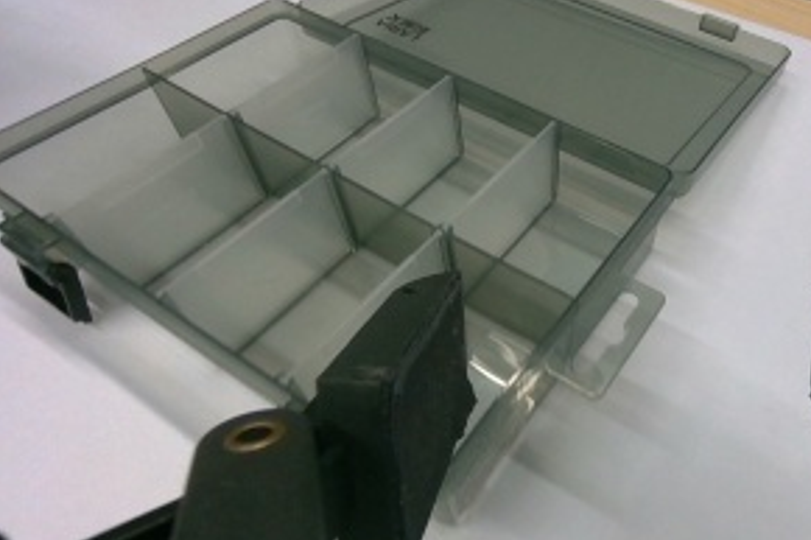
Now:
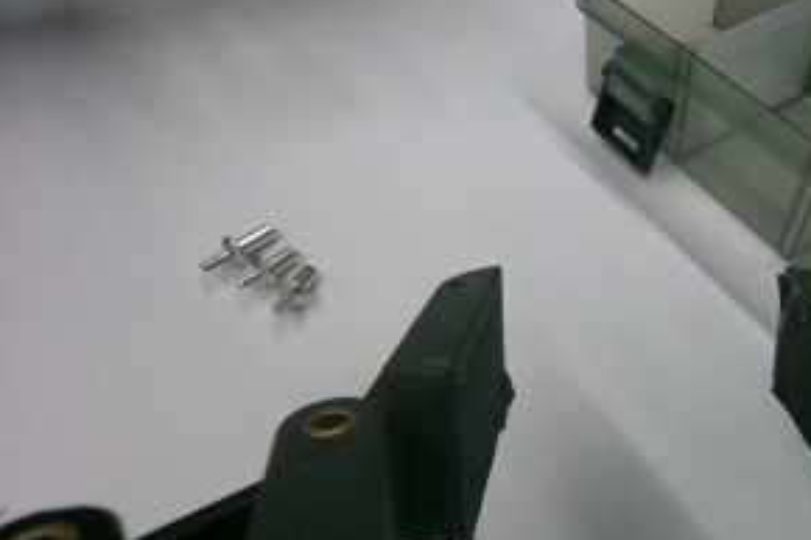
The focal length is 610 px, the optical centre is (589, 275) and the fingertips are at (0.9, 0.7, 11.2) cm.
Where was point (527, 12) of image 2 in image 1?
out of view
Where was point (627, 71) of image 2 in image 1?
[16, 246]
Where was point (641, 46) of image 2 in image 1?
[15, 224]
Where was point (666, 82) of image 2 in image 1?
[49, 249]
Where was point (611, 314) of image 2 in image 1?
[37, 476]
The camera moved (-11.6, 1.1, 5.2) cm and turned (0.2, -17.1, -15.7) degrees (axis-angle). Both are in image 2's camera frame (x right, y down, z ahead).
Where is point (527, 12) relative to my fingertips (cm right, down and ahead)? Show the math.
Same point in image 1: out of view, so can't triangulate
Depth by eye ~ 25.2 cm
Right of the camera = (x - centre x) * depth / focal length = (527 - 589) * 25.2 / 610 = -2.6 cm
Down from the camera = (y - centre y) * depth / focal length = (12 - 275) * 25.2 / 610 = -10.9 cm
Offset = (right, down, depth) - fingertips = (-2.6, -10.9, 25.2) - (0.9, 0.7, 11.2) = (-3.5, -11.6, 14.0) cm
Between the fingers? no
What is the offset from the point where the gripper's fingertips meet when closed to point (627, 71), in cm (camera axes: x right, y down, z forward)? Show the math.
Same point in image 1: (16, 246)
Lens distortion: small
Corrected for the turn = (16, 246) rotated by (-0.2, 17.1, 15.7) degrees = (310, 150)
Parallax in x = 310 - 627 = -317 px
Pixels from centre = 310 - 589 = -279 px
Depth = (focal length * move right - pixels from centre * move ahead) / parallax = (610 * (-11.6) - (-279) * 5.2) / (-317) = (-7076 - (-1450.8)) / (-317) = -5625.2 / (-317) = 17.7 cm
Right of the camera = (x - centre x) * depth / focal length = (627 - 589) * 17.7 / 610 = 1.1 cm
Down from the camera = (y - centre y) * depth / focal length = (71 - 275) * 17.7 / 610 = -5.9 cm
Offset = (right, down, depth) - fingertips = (1.1, -5.9, 17.7) - (0.9, 0.7, 11.2) = (0.2, -6.6, 6.5) cm
Between the fingers? no
